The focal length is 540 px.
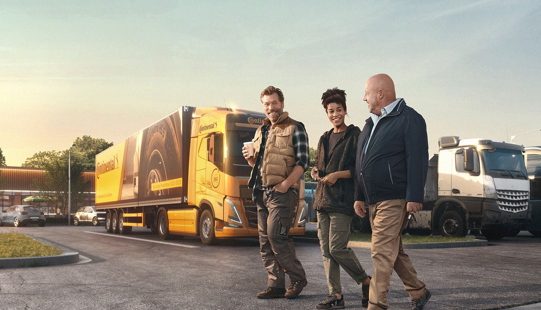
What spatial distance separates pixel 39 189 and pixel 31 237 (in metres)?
42.0

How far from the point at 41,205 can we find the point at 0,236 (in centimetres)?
4181

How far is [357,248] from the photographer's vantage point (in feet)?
42.7

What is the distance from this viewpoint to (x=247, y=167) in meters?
13.0

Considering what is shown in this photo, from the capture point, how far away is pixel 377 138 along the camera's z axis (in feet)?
14.8

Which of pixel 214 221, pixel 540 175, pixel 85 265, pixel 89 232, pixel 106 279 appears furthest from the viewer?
pixel 89 232

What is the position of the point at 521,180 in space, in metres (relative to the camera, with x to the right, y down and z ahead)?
(7.70, 0.77, 16.11)

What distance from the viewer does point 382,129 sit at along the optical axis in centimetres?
449

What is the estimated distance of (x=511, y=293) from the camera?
5.82m

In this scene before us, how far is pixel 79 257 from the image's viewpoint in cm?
1107

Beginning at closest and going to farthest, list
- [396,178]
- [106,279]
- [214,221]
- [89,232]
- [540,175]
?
1. [396,178]
2. [106,279]
3. [214,221]
4. [540,175]
5. [89,232]

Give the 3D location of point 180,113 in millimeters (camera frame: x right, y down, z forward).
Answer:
(-2434, -1122, 15058)

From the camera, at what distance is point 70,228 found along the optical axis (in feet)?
100

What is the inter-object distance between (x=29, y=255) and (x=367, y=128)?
7.36 metres

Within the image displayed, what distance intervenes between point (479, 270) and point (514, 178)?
29.5ft

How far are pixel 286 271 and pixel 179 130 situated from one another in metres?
9.91

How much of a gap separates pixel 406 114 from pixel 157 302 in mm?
3183

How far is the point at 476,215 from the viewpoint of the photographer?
51.1 ft

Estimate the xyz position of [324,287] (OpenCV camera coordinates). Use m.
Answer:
(0.65, 1.60, 6.48)

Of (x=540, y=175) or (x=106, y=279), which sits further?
(x=540, y=175)

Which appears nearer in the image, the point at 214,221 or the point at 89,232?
the point at 214,221

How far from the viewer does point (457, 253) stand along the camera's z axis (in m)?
11.3

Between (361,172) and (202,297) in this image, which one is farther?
(202,297)
